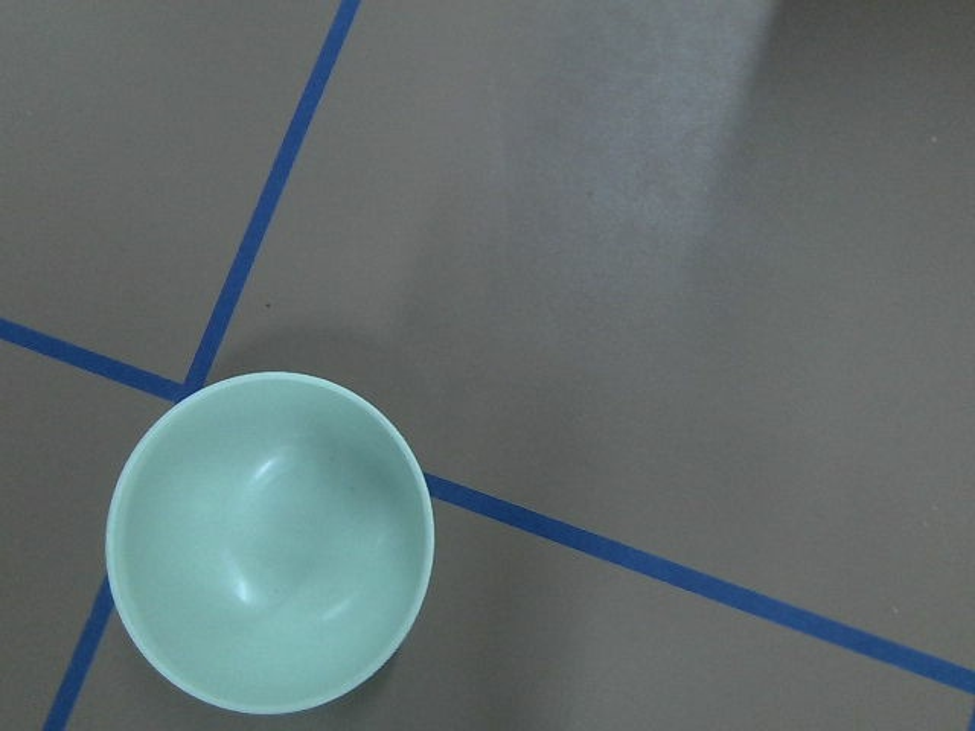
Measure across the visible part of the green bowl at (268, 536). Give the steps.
Actual size ≈ 13.3 cm
Opposite edges: (107, 543), (433, 543)
Size in pixels = 433 - 107 = 326 px
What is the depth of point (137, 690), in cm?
33.2
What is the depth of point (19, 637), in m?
0.336
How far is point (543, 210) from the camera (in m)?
0.356
